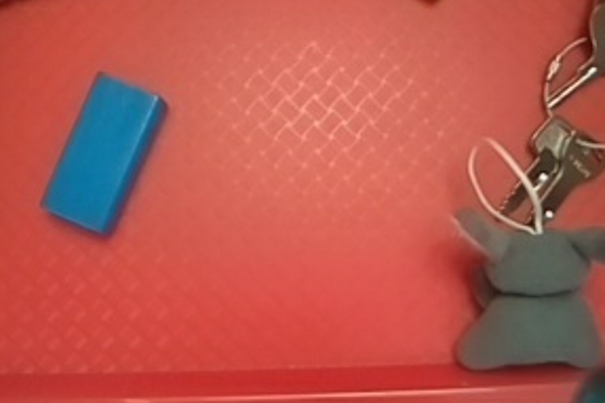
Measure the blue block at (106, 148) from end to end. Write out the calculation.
Actual size ≈ 6.0 cm
Edges: (73, 223), (134, 86)
Size in pixels = √((134 − 73)² + (223 − 86)²) = 150 px
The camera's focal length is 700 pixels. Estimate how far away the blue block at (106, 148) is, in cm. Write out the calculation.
Depth = focal length × actual size ÷ size in pixels = 700 × 6.0 ÷ 150 = 28.0 cm
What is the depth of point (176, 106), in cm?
29.2
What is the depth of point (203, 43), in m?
0.295
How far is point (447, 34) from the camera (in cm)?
29.7
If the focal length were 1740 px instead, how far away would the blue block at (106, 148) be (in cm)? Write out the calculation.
Depth = focal length × actual size ÷ size in pixels = 1740 × 6.0 ÷ 150 = 69.6 cm
